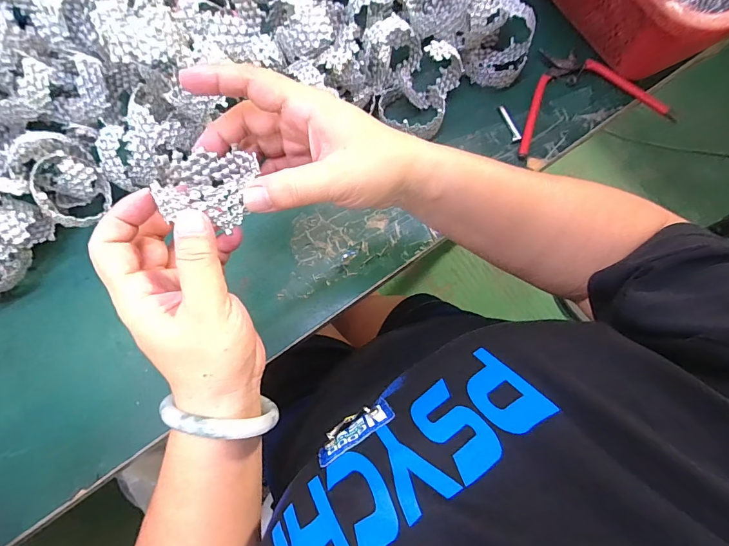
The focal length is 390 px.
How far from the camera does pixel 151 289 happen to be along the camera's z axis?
210mm

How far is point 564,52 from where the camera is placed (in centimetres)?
40.6

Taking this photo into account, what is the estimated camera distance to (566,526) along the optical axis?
0.156m

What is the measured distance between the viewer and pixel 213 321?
0.200 metres

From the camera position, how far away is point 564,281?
296 mm

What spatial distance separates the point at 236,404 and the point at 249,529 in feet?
0.306

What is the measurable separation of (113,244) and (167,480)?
13.7 cm

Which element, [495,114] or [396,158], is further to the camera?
[495,114]

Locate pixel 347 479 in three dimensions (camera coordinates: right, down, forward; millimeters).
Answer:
(-10, 112, 211)

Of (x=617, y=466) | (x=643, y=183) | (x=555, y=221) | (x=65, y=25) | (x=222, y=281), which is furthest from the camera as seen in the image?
(x=643, y=183)

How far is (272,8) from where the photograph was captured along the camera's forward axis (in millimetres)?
376

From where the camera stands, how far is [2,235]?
0.307 m

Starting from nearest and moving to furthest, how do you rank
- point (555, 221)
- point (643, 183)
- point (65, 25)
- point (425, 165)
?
point (425, 165)
point (555, 221)
point (65, 25)
point (643, 183)

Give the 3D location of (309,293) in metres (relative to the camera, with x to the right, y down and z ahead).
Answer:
(-0.050, 0.018, 0.349)

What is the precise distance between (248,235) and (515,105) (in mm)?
297

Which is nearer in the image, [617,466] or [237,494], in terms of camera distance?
[617,466]

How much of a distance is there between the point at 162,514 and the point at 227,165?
0.211 m

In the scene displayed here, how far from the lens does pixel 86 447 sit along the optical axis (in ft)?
1.031

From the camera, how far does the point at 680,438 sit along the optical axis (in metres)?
0.156

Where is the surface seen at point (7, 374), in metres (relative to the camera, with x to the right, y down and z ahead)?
(-0.306, 0.087, 0.333)

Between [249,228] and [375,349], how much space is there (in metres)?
0.181

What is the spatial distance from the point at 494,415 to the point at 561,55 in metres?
0.391

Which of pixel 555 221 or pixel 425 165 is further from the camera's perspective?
pixel 555 221
